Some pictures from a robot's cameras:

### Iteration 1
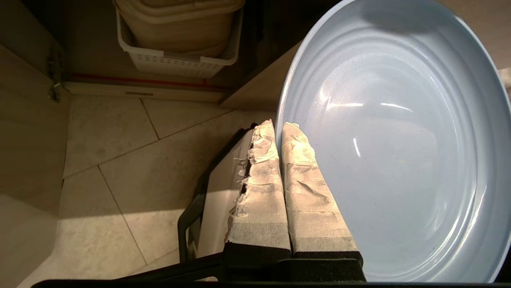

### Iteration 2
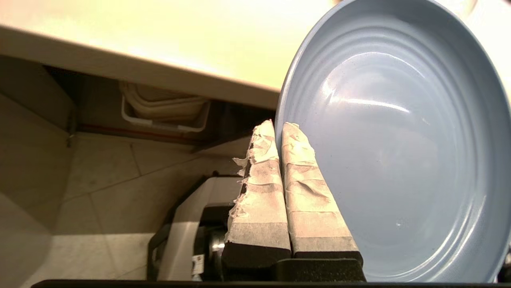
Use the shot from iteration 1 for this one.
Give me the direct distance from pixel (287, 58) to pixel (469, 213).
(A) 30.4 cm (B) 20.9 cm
A
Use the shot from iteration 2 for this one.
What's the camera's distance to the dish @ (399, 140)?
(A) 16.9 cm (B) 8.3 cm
A
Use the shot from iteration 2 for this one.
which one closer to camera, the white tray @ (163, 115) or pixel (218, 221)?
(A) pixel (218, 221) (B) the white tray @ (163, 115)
B
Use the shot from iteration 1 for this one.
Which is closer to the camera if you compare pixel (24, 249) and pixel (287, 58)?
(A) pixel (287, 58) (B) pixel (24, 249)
A
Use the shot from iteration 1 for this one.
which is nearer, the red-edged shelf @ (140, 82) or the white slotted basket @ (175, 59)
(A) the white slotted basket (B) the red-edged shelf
A
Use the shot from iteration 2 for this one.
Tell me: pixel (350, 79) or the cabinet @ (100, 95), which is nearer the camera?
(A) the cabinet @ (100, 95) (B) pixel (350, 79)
B
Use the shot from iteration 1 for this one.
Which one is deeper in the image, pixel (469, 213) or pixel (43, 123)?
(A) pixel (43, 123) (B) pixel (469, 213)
A
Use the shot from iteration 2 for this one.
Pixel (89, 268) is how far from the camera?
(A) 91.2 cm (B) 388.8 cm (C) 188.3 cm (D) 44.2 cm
A
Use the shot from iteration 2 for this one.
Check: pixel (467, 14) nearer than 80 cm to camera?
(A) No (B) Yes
B
